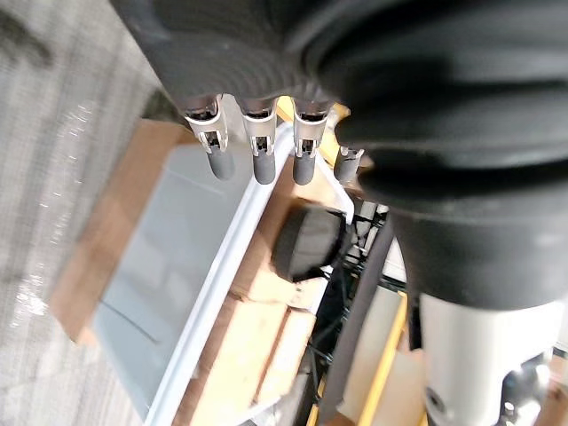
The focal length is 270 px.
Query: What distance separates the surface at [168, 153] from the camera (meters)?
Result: 0.564 meters
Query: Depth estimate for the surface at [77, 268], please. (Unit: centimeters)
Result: 59.0 centimeters
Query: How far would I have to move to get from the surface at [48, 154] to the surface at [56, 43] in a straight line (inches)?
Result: 8.4 inches
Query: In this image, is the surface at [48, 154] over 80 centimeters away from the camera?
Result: no
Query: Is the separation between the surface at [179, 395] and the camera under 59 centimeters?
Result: yes
